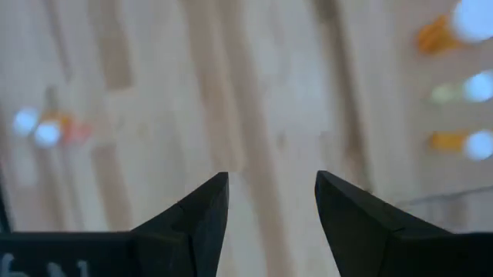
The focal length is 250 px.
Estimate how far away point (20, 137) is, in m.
0.364
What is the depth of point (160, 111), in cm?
35.5
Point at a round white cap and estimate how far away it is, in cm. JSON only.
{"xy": [478, 147], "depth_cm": 23.6}
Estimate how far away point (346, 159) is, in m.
0.350
